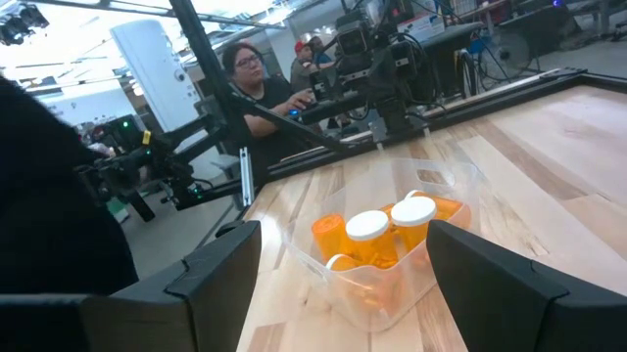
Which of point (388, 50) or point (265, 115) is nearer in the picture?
point (388, 50)

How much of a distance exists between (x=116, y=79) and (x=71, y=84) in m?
0.46

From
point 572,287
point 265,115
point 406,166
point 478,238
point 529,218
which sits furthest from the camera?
point 265,115

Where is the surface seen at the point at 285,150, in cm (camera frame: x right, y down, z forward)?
(-8.1, -7.9, 86.6)

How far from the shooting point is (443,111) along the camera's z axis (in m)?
0.74

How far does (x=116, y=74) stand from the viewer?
3702mm

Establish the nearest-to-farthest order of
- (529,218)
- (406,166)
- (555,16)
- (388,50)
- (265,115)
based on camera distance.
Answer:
(529,218) → (388,50) → (406,166) → (265,115) → (555,16)

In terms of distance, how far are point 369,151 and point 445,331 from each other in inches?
20.48

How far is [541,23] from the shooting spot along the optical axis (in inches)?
136.52

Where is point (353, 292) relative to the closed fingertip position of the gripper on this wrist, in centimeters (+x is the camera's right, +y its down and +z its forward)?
(2.4, 8.5, 18.0)

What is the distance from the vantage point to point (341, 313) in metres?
0.33

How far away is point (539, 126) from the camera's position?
53.6 cm

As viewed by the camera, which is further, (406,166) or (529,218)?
(406,166)

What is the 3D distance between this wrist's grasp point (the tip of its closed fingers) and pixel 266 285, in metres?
0.34

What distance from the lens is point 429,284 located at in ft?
1.03

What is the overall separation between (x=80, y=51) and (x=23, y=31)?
1.717 feet

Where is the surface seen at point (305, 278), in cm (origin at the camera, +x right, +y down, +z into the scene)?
(-1.3, 12.6, 40.5)

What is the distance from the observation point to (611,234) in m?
0.29

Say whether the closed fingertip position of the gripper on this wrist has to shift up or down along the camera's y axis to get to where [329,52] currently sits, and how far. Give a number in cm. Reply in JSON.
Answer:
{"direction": "up", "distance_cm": 25.7}

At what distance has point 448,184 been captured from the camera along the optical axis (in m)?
0.48

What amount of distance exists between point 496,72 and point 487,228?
12.147ft

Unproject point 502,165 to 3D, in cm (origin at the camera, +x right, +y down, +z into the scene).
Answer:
(27.8, -2.0, 47.2)

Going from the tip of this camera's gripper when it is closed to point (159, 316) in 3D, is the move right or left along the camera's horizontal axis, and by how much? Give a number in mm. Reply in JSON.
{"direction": "left", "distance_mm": 35}

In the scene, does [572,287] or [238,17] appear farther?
[238,17]

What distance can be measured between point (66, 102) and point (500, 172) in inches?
175.22

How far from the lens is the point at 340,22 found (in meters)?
0.55
